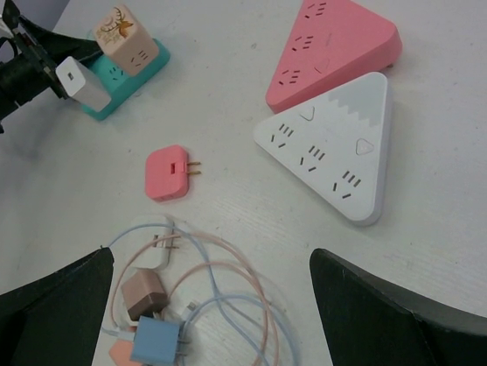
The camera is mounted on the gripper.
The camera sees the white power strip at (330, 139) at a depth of 31.5 cm.
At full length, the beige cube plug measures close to 8.1 cm.
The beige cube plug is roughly 5.7 cm across.
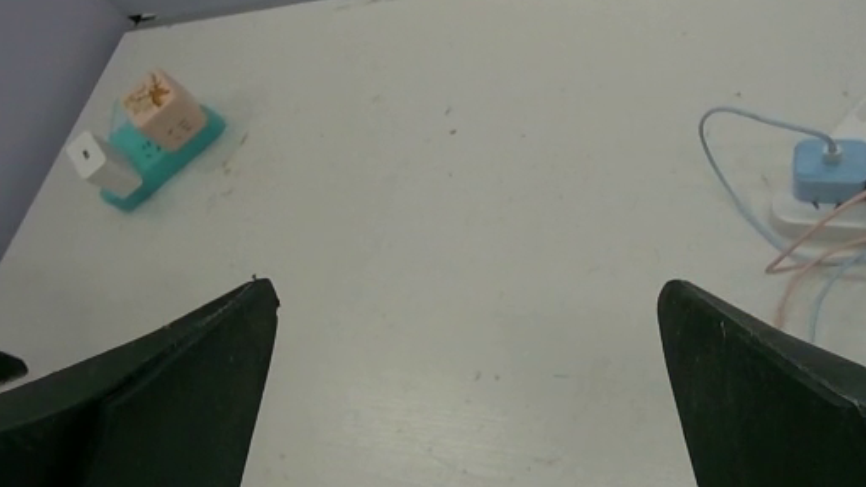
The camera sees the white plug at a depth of 65.7 cm.
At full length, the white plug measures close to 7.4 cm.
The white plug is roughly 4.2 cm across.
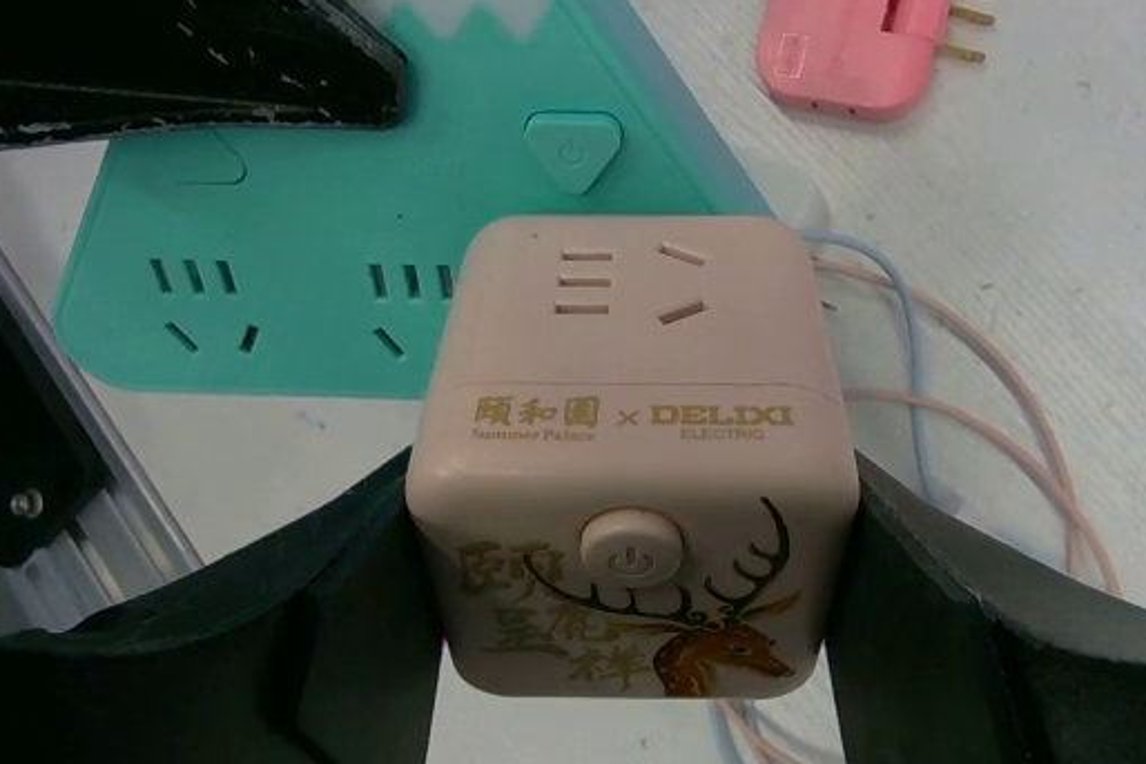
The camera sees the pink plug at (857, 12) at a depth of 28.3 cm.
